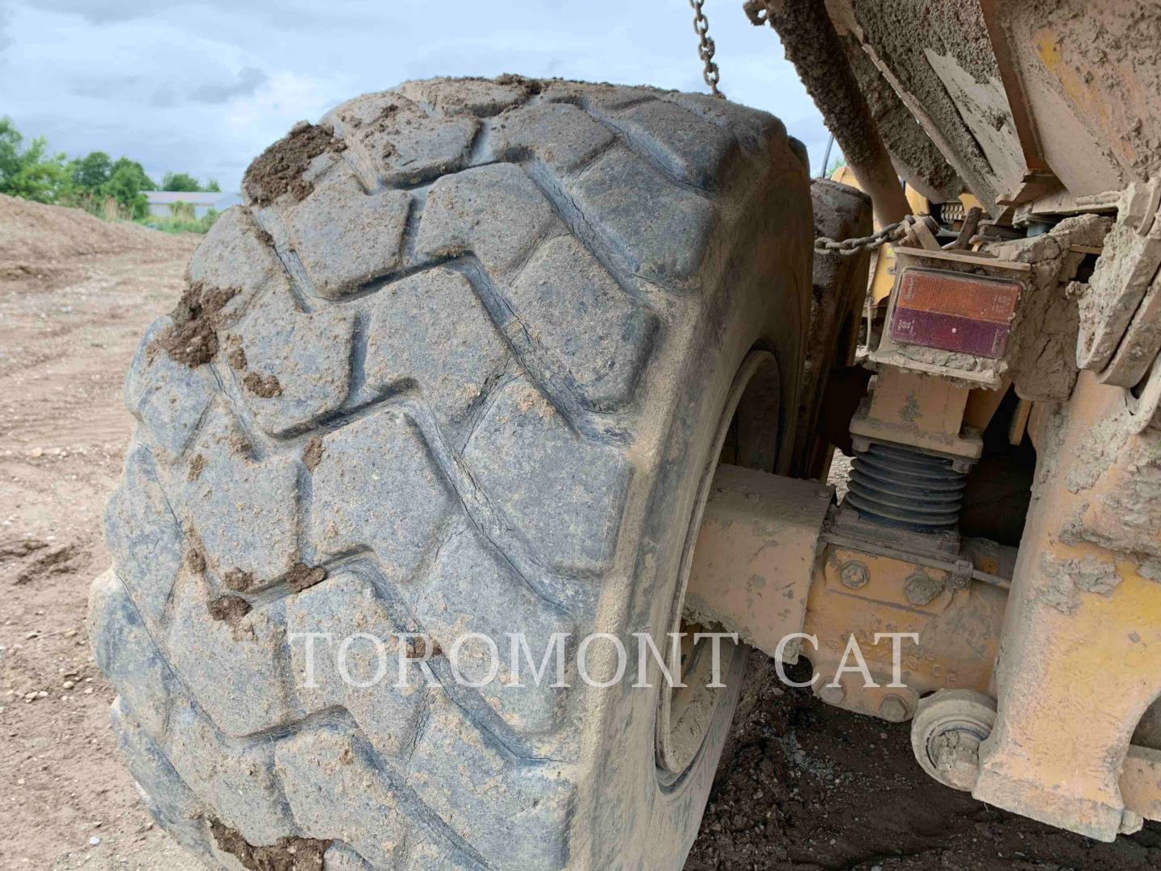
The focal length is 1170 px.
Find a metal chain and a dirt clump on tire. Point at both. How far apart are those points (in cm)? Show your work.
Metal chain: pixel (862, 240), depth ≈ 221.6 cm
Dirt clump on tire: pixel (288, 164), depth ≈ 174.0 cm
Gap in the image plane ≈ 96.8 cm
Depth gap = 221.6 − 174.0 = 47.6 cm
Straight-line distance = √(gap in the image plane² + depth gap²) = √(96.8² + 47.6²) = 107.9 cm
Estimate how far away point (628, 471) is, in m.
1.441
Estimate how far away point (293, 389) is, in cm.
155.2
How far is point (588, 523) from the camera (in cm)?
142.9
